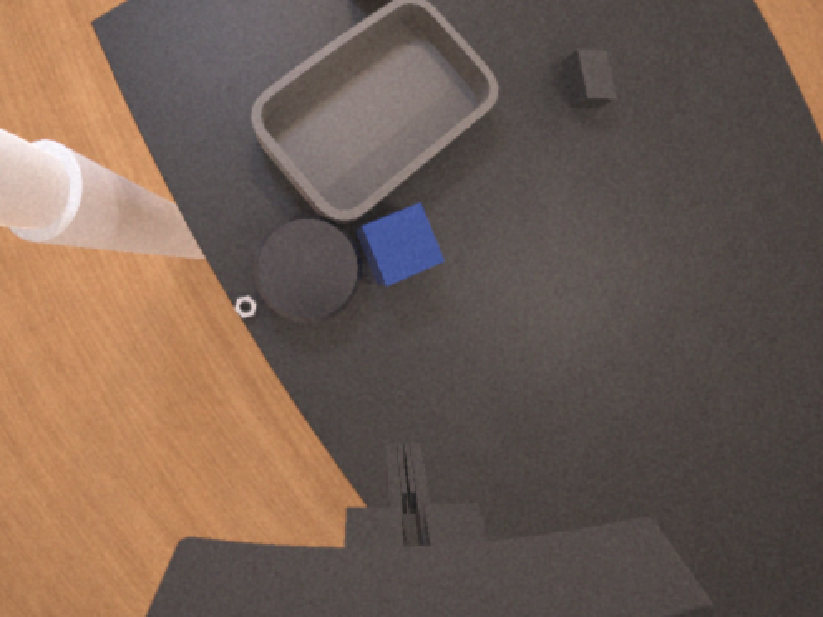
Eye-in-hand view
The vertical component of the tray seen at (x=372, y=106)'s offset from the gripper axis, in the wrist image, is 134 mm up.
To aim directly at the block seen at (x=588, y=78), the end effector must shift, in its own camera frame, up.
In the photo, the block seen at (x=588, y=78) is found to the right of the gripper.
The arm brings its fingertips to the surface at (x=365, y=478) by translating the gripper 17 mm left, 187 mm down and 234 mm forward.
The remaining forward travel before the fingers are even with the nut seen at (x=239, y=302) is 250 mm.
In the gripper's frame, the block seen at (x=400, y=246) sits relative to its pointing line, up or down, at 23 mm up.
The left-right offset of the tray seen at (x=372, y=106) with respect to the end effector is 8 mm left.
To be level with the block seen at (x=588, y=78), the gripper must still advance 312 mm.
